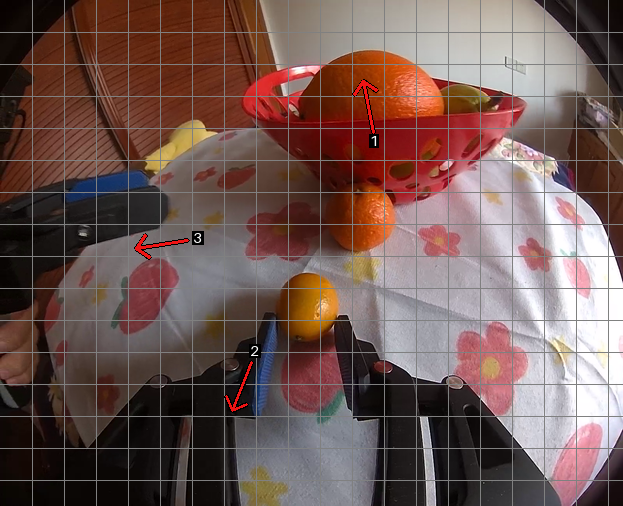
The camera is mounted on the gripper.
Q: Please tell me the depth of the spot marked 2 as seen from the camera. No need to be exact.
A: Roughly 6 centimeters.
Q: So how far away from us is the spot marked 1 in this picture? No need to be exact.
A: I'd say 9 centimeters.
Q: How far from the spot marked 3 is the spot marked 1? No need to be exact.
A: I'd say 26 centimeters.
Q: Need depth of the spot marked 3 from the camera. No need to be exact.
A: It's roughly 22 centimeters from the lens.
